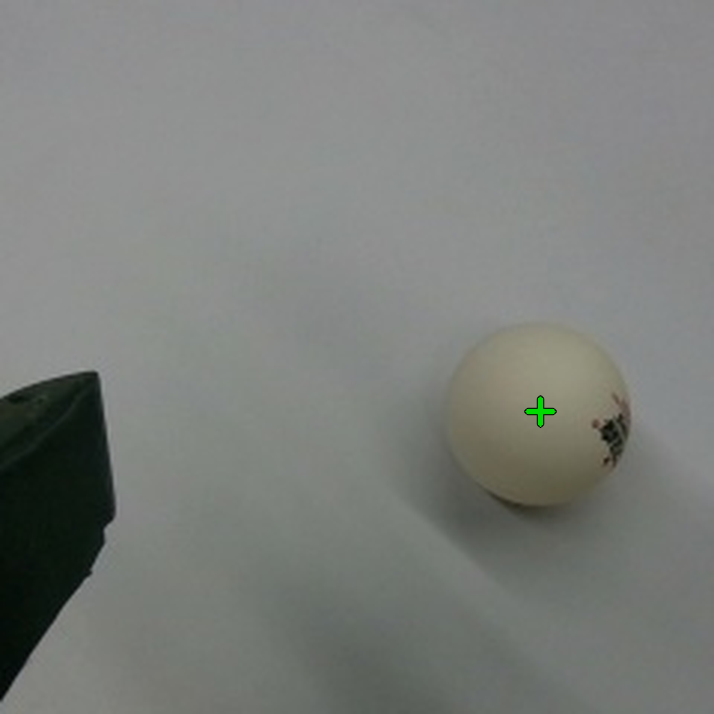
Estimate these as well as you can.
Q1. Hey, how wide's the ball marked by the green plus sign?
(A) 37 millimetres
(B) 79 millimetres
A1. A

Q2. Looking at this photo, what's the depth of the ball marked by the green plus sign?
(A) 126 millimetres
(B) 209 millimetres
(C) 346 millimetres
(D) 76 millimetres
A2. A

